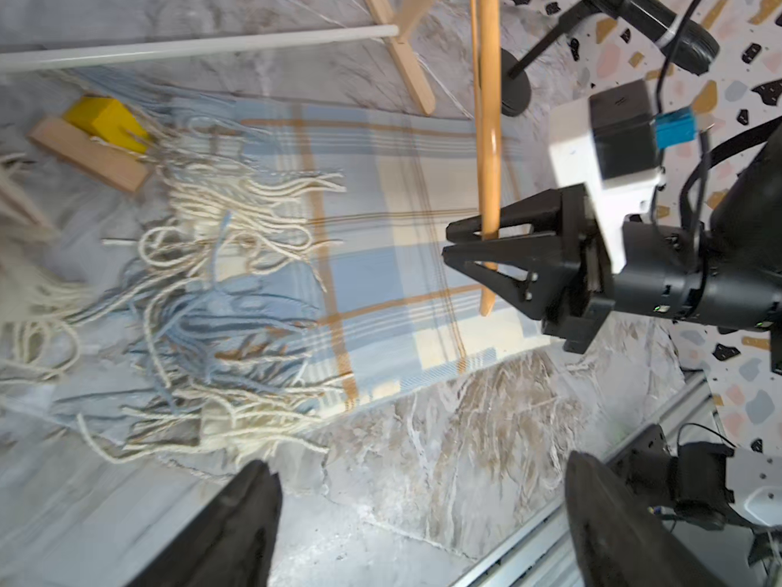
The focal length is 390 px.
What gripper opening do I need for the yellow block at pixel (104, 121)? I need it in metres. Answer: Approx. 0.034 metres.
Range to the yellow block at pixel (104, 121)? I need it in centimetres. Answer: Approx. 30.9 centimetres.
